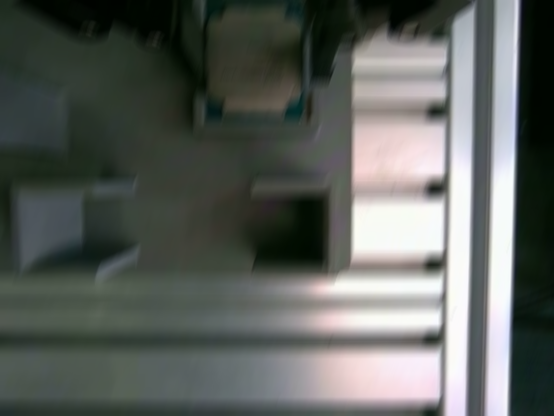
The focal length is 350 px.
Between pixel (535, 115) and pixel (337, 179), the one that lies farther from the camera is pixel (535, 115).
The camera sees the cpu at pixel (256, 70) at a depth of 15.3cm.
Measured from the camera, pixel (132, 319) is 18.1cm away.
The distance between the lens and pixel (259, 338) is 18.3cm.
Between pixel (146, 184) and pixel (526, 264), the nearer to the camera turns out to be pixel (146, 184).
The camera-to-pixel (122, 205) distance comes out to 17.1cm.
